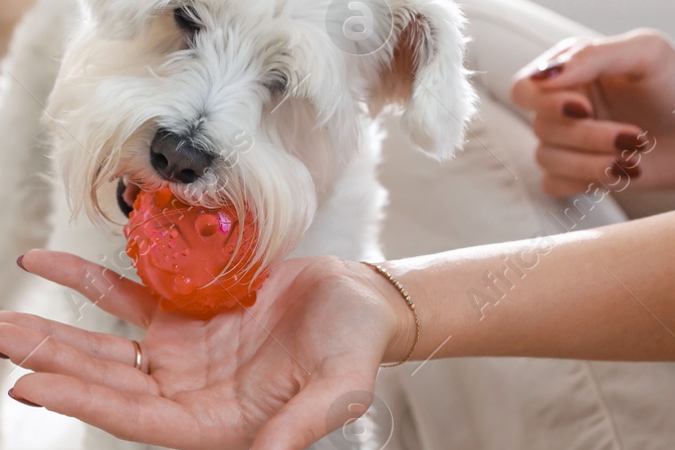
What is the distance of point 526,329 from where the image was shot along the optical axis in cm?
100

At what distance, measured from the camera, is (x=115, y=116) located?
0.93 meters

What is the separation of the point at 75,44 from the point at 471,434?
0.57m

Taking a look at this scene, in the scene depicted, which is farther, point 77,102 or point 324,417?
point 77,102

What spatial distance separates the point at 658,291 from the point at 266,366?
0.33 meters

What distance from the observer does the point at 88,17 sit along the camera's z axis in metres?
1.10

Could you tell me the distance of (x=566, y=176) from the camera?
1317 millimetres

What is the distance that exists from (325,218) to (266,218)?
0.18 m

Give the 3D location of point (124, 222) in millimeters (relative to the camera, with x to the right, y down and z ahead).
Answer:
(-172, -2, 1000)

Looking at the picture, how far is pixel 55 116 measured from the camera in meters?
1.07

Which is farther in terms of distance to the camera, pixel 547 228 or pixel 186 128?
pixel 547 228

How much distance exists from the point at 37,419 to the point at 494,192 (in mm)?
692

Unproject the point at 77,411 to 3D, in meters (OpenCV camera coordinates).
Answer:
(-0.17, 0.12, 0.81)

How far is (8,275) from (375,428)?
18.2 inches

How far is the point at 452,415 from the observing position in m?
1.34

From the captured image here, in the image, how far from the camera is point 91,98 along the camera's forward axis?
97 cm

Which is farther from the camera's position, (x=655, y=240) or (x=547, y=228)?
(x=547, y=228)

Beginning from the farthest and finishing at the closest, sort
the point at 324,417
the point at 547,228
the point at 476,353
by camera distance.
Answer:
the point at 547,228, the point at 476,353, the point at 324,417

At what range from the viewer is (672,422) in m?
1.22

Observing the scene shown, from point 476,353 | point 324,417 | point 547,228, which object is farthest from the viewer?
point 547,228

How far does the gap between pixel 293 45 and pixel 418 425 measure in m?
0.53

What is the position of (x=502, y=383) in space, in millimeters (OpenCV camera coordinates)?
(164, 159, 1295)

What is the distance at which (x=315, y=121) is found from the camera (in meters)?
1.04
